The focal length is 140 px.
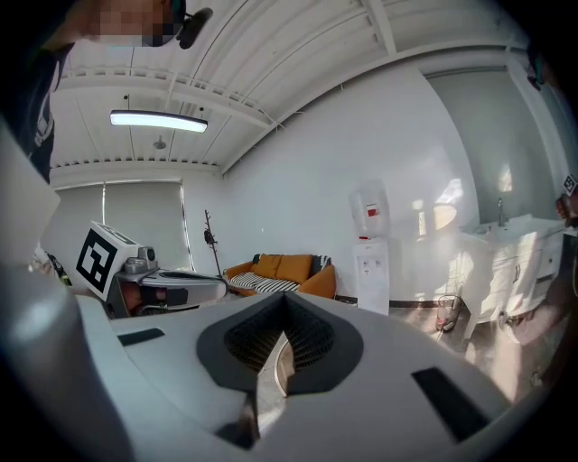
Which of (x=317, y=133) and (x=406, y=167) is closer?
(x=406, y=167)

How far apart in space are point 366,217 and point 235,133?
99.16 inches

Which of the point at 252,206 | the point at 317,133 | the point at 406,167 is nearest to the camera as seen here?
the point at 406,167

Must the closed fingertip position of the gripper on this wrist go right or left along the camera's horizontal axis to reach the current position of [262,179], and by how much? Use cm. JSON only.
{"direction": "left", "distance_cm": 42.5}

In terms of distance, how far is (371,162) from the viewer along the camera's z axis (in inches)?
48.18

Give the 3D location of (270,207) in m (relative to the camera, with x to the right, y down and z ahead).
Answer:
(-0.269, -0.336, 2.308)

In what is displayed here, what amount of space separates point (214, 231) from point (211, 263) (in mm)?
740

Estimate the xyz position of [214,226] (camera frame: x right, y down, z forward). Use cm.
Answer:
(-170.2, -1.4, 302.1)

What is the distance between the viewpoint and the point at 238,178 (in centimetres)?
288.8

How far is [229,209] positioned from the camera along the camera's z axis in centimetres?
330.9

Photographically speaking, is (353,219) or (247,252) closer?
(353,219)

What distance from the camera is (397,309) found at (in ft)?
3.649

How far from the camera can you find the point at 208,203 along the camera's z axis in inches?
117.75

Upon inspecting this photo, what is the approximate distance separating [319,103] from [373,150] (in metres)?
1.040

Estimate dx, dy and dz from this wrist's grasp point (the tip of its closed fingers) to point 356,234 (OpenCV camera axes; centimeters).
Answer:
(69.5, 2.1, 114.3)

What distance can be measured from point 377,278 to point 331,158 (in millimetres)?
1402

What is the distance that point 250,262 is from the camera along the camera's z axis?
8.517 feet

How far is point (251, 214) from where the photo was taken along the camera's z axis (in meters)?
2.671

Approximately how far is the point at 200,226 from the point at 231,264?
1153 mm

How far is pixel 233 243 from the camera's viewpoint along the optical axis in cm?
324.1

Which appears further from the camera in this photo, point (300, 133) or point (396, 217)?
point (300, 133)

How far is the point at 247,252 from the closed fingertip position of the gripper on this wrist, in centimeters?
297.2

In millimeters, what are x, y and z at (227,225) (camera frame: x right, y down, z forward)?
(-1463, -38, 3221)

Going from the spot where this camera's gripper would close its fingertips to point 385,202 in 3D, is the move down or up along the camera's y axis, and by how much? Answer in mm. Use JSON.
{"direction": "up", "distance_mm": 297}

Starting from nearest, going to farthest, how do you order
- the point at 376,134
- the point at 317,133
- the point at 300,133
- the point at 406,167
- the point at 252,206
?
the point at 406,167 < the point at 376,134 < the point at 317,133 < the point at 300,133 < the point at 252,206

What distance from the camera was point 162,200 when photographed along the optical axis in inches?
92.12

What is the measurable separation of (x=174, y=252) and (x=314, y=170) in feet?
10.303
